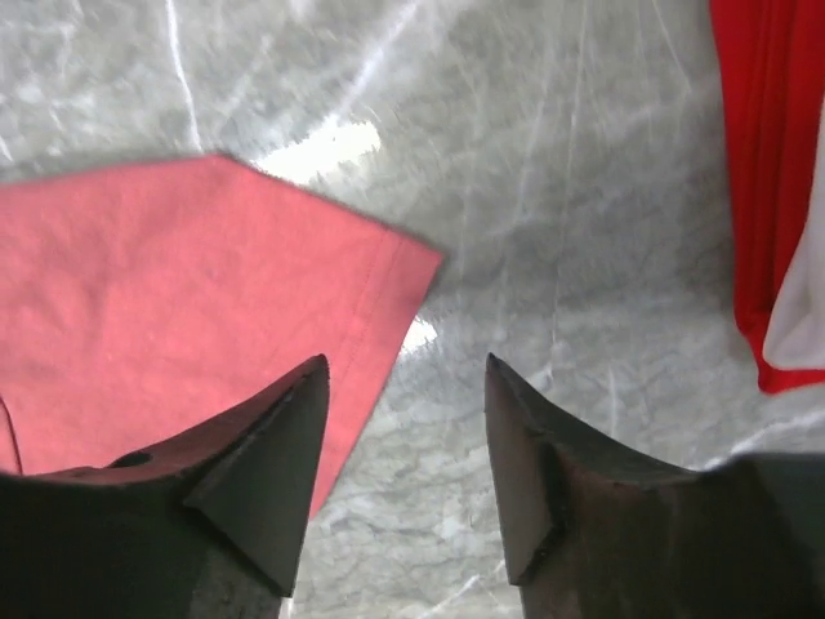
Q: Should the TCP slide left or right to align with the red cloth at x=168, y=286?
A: Left
